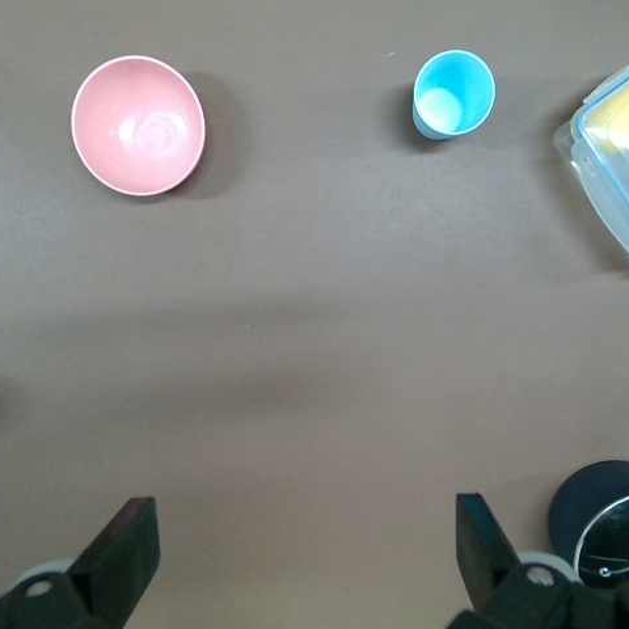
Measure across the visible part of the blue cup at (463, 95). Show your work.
Physical span ≈ 8.3 cm
Edges: (413, 95), (494, 95)
Span in the image = 494 - 413 = 81 px
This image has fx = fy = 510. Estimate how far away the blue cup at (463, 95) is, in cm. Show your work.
Distance from the camera = focal length * physical span / span in the image = 510 * 8.3 / 81 = 52.3 cm
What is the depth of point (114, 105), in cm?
53.5
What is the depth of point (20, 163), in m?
0.557
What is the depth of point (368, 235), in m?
0.572
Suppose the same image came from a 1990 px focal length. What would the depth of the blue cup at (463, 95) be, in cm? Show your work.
Distance from the camera = focal length * physical span / span in the image = 1990 * 8.3 / 81 = 203.9 cm
